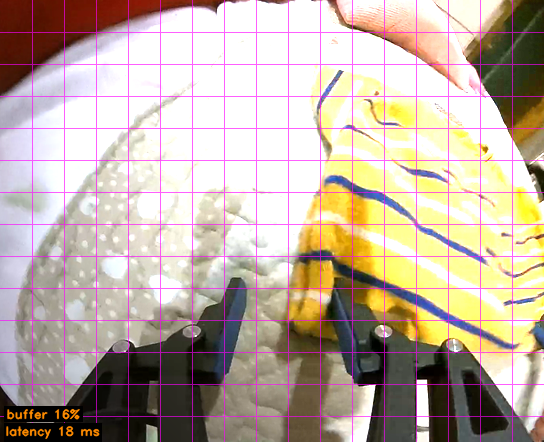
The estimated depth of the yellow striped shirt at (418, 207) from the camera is 12.1 centimetres.
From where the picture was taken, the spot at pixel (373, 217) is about 11.3 centimetres away.
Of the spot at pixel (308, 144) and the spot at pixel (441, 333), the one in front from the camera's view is the spot at pixel (441, 333).
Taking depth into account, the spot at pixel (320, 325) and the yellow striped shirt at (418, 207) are 8.4 centimetres apart.
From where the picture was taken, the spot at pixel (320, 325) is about 10.5 centimetres away.
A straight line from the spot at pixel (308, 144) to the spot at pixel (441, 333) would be 15.5 centimetres long.
